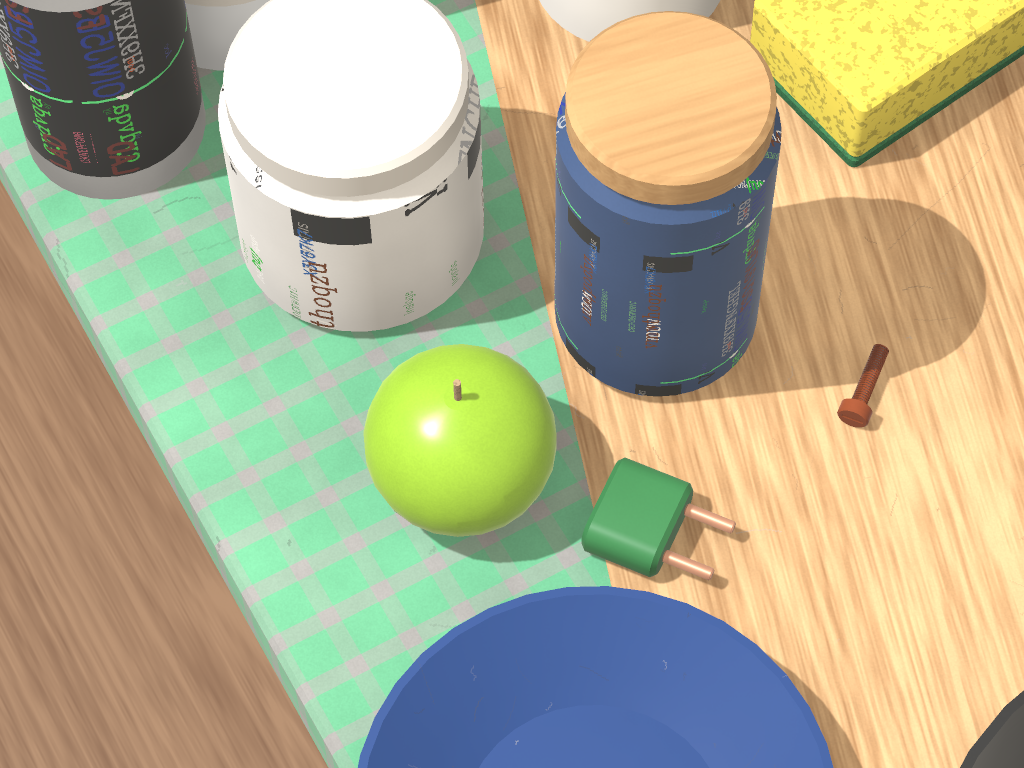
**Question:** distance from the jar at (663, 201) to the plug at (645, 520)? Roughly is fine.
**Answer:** Estimated: 124mm.

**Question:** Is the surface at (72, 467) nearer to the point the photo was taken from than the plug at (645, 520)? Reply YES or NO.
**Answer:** NO

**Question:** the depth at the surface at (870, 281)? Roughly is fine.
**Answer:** It's roughly 987mm from the lens.

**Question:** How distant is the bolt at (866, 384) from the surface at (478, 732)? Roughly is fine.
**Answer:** Roughly 185mm in a straight line.

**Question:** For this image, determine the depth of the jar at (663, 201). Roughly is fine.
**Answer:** 854mm or so.

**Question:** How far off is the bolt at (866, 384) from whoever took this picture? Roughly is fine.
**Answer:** 957mm or so.

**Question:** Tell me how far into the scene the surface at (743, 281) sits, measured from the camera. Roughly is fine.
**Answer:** Around 912mm.

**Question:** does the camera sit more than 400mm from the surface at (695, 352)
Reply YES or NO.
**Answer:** YES

